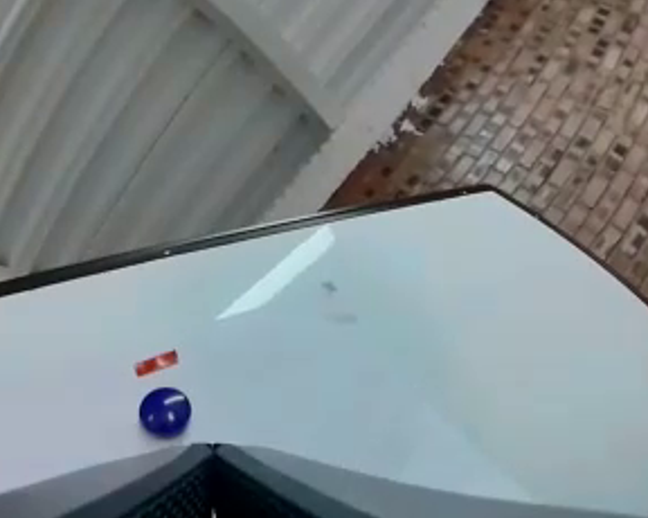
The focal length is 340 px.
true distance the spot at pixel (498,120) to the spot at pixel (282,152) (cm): 96
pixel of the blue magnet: (167,413)
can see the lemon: Nope
